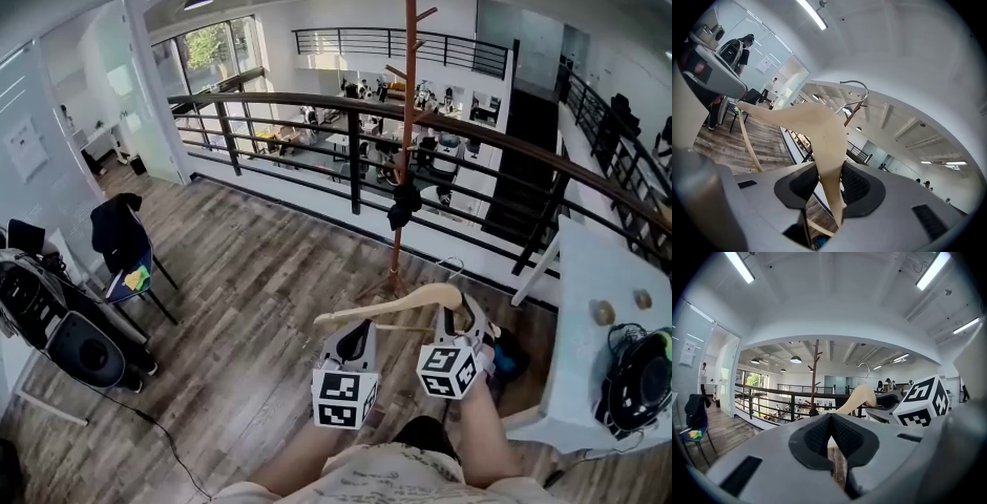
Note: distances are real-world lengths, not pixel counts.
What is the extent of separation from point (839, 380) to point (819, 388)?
1937 mm

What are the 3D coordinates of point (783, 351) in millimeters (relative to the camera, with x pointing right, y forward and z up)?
(-3429, 4737, 1869)

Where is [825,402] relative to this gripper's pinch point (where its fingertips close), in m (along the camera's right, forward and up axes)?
(-0.373, 5.976, -2.157)

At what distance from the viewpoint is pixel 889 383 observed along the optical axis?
335.7 cm

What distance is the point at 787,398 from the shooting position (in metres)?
5.915

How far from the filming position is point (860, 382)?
6787mm

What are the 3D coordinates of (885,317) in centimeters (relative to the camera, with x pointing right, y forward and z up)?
(154.2, 143.8, 164.0)

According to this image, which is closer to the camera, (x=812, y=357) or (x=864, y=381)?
(x=812, y=357)

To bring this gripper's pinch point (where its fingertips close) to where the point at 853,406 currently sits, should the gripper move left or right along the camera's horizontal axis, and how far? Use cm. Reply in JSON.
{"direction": "right", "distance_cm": 4.6}

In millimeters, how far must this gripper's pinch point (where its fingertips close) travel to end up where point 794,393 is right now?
1448

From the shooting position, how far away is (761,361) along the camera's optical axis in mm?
4016

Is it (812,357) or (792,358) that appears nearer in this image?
(792,358)

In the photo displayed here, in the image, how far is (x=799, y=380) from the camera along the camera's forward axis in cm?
646.8

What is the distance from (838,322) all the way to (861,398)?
178.7 cm

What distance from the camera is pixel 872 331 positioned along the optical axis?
1424 mm

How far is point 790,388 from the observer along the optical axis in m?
6.472

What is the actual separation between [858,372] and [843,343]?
3431mm

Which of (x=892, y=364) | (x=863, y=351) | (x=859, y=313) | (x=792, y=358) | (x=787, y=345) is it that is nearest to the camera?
(x=859, y=313)

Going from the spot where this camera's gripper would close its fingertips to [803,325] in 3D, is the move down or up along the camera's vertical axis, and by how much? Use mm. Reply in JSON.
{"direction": "up", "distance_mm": 1206}

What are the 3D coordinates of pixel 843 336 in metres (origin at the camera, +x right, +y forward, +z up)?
(0.293, 1.444, 0.854)

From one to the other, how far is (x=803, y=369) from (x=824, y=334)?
5.479m

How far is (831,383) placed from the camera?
680.4 centimetres

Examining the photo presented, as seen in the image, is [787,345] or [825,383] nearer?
[787,345]

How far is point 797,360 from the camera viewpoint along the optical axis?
122.66 inches

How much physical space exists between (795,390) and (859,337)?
672.5cm

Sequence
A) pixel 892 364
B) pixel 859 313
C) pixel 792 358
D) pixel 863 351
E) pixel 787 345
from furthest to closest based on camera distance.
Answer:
pixel 892 364, pixel 863 351, pixel 787 345, pixel 792 358, pixel 859 313

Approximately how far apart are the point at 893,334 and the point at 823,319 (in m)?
1.810
